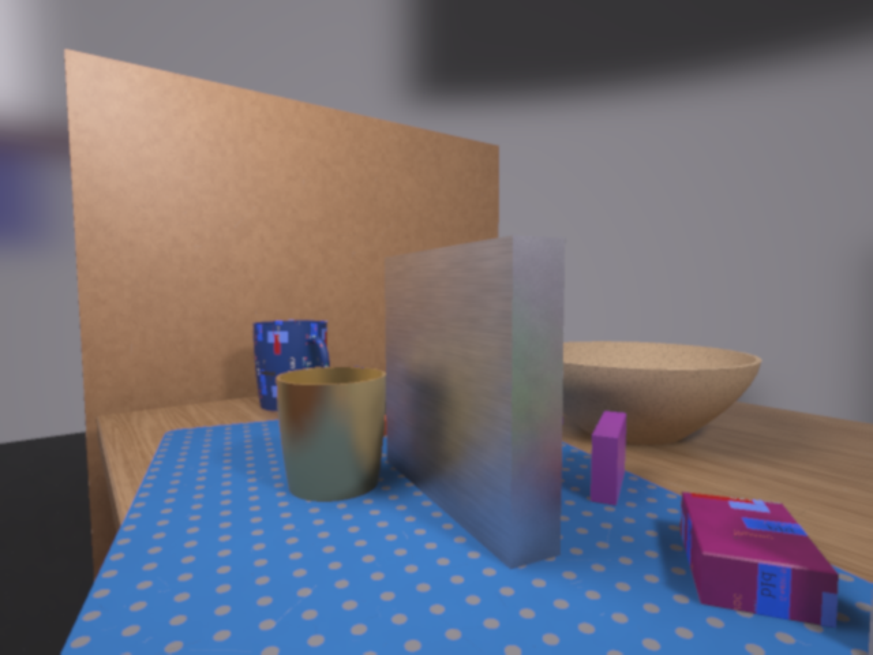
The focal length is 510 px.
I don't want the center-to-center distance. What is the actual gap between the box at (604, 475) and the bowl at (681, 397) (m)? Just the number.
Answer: 0.03
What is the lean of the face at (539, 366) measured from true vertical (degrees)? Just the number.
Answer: 0
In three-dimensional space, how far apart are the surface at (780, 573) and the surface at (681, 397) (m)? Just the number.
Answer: 0.22
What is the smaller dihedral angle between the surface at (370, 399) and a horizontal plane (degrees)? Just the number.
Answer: 89
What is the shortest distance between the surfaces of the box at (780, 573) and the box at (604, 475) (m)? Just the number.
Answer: 0.05
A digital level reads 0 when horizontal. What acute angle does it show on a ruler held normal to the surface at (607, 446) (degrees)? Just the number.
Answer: 0
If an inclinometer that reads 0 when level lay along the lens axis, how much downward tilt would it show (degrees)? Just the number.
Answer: 4
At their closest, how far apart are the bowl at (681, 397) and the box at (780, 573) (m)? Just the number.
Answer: 0.13
